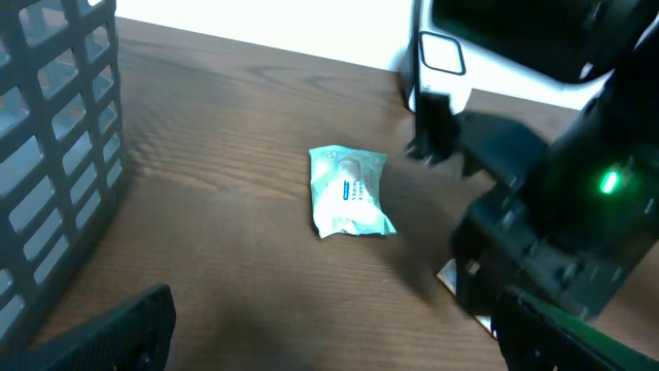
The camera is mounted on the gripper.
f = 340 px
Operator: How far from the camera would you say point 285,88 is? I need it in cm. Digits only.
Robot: 46.6
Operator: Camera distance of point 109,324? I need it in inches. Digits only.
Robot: 2.7
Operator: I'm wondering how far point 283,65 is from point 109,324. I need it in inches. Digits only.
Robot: 19.4
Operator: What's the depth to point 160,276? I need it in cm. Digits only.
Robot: 23.4
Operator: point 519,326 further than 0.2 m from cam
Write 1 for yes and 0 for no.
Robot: 0
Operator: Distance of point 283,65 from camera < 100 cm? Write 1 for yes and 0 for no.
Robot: 1
